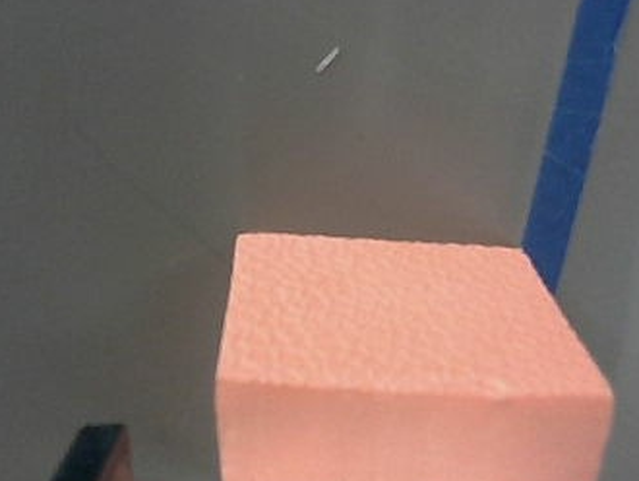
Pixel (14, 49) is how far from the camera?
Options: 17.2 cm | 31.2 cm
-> 17.2 cm
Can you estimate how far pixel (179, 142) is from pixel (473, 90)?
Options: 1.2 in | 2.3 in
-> 2.3 in
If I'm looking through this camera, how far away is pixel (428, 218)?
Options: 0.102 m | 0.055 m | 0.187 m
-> 0.187 m
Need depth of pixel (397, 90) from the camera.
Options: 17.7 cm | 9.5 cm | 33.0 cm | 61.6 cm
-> 17.7 cm
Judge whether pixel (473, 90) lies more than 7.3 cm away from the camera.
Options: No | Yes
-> Yes
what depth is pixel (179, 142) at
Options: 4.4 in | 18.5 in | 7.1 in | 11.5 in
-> 7.1 in
